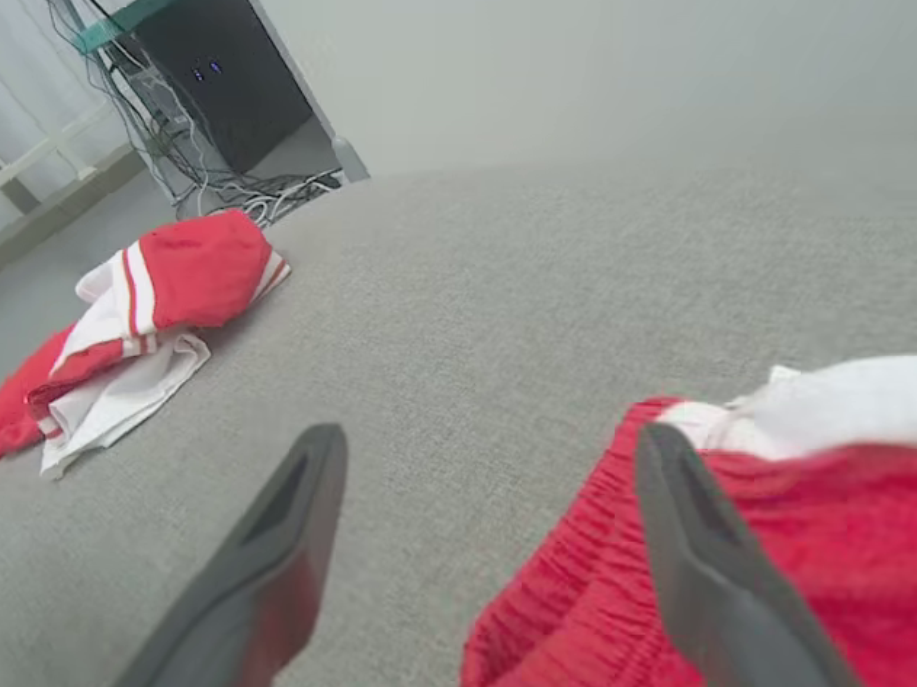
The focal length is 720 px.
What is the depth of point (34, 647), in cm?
28.2
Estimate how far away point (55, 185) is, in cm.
296.2
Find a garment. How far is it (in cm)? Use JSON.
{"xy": [201, 267], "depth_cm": 39.1}
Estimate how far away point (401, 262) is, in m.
0.381
